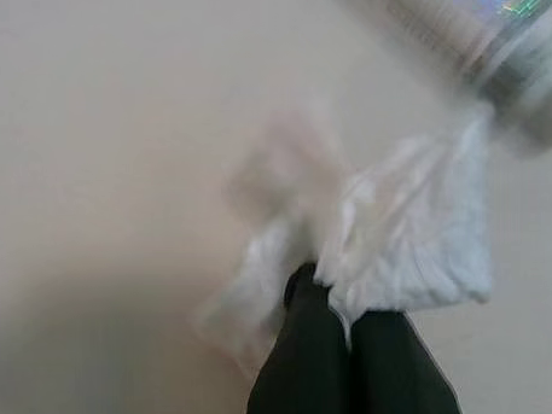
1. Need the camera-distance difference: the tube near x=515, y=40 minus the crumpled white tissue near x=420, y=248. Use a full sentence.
Seen from the camera, the tube near x=515, y=40 lies further off than the crumpled white tissue near x=420, y=248 by about 1.9 inches.
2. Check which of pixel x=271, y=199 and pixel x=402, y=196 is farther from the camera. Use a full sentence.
Of pixel x=271, y=199 and pixel x=402, y=196, the camera is farther from pixel x=271, y=199.
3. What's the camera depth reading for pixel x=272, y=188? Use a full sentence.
The range from the camera to pixel x=272, y=188 is 4.4 inches.
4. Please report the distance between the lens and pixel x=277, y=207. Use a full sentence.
The depth at pixel x=277, y=207 is 4.2 inches.
